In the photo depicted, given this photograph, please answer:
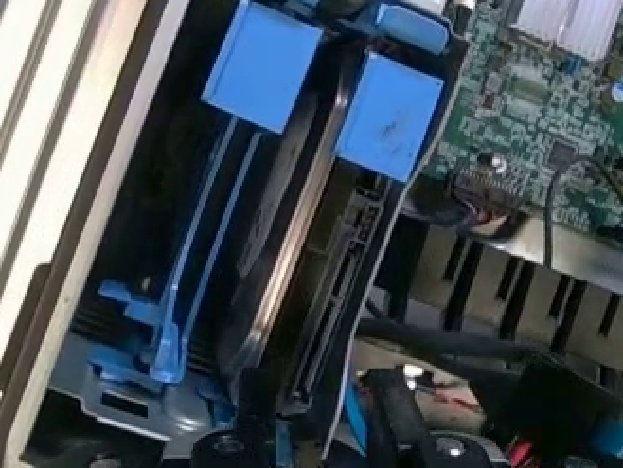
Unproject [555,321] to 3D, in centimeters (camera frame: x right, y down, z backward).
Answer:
(8.4, 2.9, -26.6)

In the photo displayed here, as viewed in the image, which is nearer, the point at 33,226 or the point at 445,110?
the point at 445,110

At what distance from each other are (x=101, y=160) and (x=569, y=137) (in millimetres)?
247

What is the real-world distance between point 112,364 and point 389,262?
4.28 inches

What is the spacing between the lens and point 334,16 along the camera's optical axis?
0.607ft

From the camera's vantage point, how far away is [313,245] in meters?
0.186

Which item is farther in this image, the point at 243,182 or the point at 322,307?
the point at 243,182

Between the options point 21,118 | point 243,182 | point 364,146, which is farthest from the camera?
point 21,118

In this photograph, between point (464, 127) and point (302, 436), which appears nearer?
point (302, 436)

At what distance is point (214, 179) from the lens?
0.650 ft

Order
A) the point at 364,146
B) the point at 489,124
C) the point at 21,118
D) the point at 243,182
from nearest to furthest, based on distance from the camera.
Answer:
the point at 364,146 < the point at 243,182 < the point at 21,118 < the point at 489,124

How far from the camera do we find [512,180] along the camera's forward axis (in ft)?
1.105

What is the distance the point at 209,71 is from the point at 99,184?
0.148 ft

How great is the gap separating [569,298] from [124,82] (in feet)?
0.593

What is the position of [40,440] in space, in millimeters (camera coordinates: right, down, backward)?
(-63, 48, -174)

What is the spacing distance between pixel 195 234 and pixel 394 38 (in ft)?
0.244

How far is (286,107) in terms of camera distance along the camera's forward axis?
0.174m

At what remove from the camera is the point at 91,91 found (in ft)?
1.033

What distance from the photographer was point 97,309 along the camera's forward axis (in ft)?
0.697

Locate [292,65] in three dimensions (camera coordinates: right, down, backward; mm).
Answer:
(-5, -40, -173)

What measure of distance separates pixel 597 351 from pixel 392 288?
7.6 cm

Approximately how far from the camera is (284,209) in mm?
191

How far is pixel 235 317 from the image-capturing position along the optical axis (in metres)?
0.202
